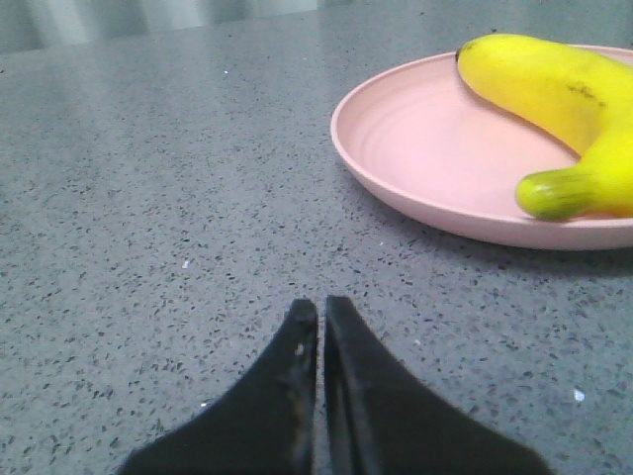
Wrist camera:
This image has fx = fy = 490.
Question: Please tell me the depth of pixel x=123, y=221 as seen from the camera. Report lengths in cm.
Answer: 25.7

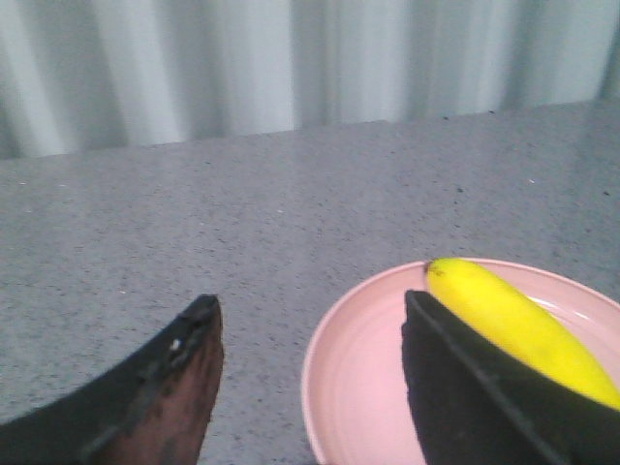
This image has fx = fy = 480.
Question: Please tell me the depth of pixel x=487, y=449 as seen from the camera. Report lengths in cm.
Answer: 6.7

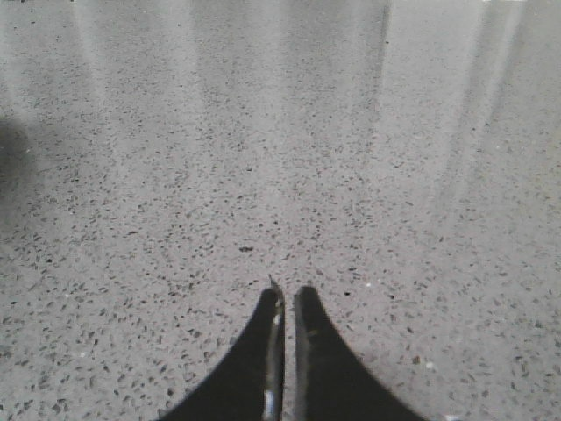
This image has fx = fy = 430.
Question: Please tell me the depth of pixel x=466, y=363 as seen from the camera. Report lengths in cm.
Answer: 14.9

